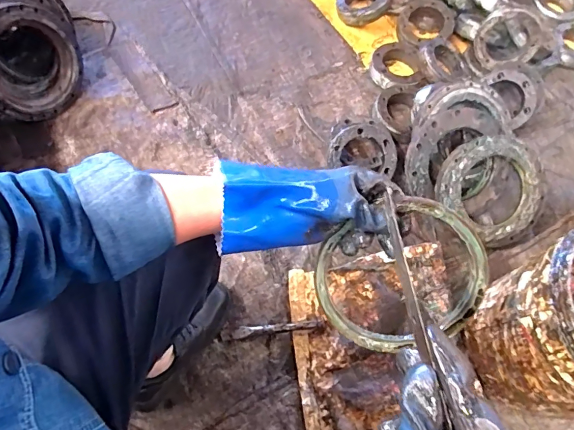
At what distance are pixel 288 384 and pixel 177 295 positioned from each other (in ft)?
1.318

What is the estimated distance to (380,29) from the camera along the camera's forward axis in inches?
46.62

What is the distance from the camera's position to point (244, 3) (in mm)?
1222

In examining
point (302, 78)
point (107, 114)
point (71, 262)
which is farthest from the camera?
point (302, 78)

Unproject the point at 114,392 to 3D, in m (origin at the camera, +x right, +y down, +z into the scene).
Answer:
(-0.196, 0.201, 0.450)

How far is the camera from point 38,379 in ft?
0.946

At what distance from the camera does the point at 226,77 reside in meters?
1.092

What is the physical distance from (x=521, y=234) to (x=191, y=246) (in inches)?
30.31

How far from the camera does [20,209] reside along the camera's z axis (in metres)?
0.282

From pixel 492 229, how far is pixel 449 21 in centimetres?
63.3

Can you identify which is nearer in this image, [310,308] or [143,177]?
[143,177]

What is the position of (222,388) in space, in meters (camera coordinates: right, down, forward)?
(-0.121, 0.324, 0.741)

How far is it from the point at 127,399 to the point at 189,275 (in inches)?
6.45

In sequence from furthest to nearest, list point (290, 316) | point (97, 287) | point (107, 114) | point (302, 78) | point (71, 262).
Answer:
point (302, 78)
point (107, 114)
point (290, 316)
point (97, 287)
point (71, 262)

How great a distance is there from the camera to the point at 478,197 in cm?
90.3

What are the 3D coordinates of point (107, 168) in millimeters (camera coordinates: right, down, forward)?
(-159, -41, 352)

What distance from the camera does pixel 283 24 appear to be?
1.191 m

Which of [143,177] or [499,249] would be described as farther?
[499,249]

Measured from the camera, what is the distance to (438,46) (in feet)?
3.509

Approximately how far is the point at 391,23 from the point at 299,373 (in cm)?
101.0

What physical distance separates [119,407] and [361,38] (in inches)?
43.93

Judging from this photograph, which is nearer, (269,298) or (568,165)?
(269,298)

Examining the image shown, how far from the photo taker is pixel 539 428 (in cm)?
74.4
